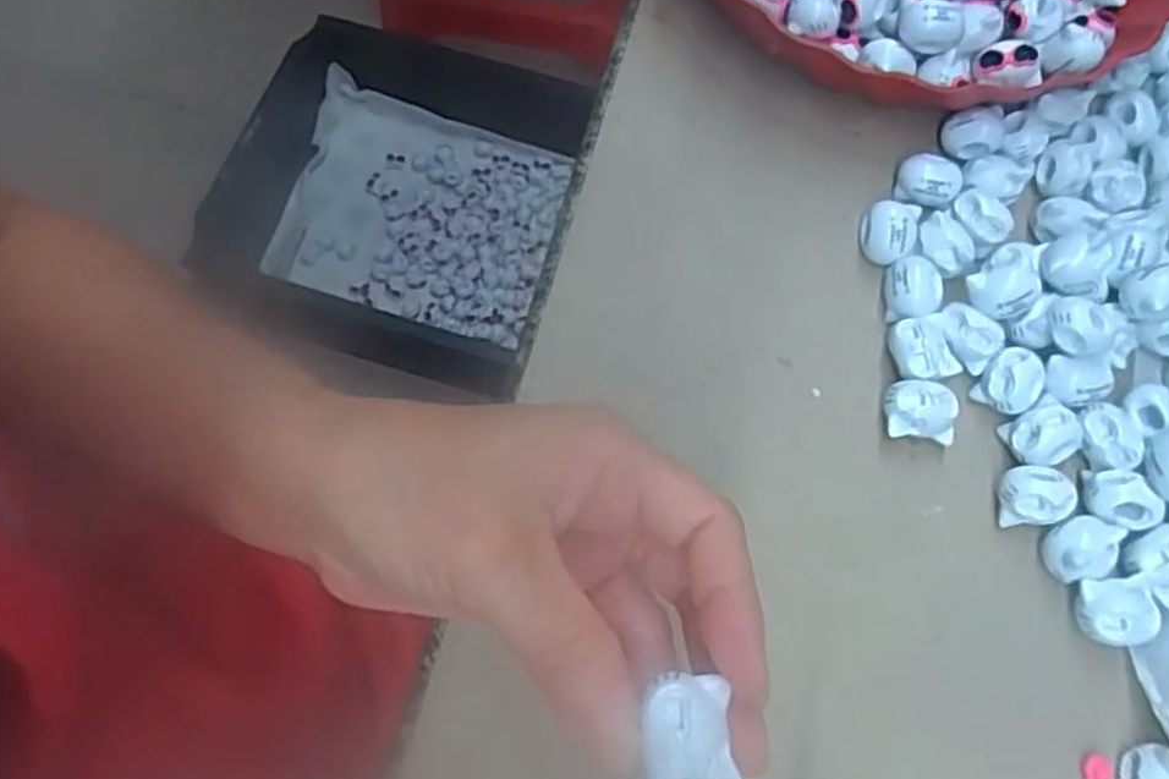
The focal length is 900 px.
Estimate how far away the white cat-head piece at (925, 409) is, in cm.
33.7
